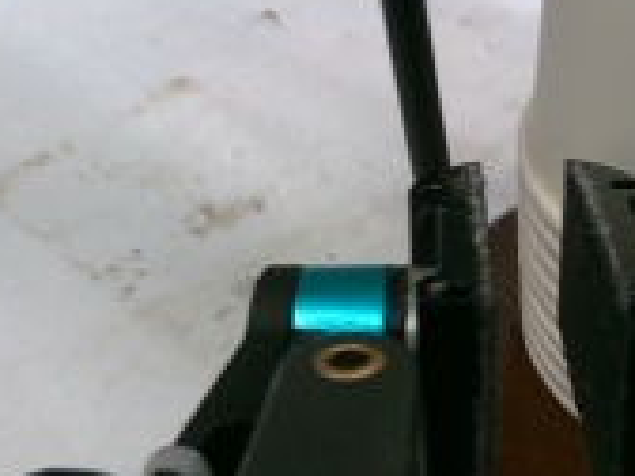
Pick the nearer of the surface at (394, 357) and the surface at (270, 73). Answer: the surface at (394, 357)
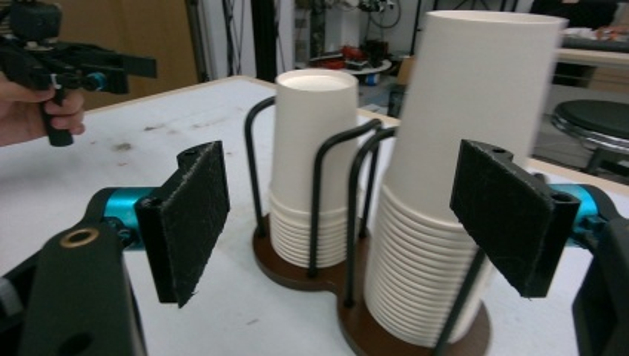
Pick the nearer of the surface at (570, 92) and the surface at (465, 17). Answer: the surface at (465, 17)
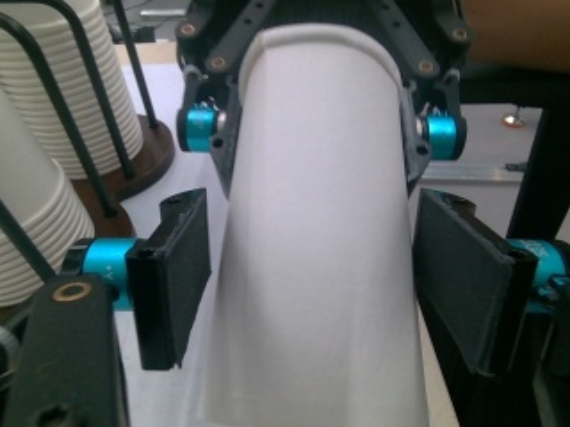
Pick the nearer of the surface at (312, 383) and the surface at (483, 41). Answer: the surface at (312, 383)
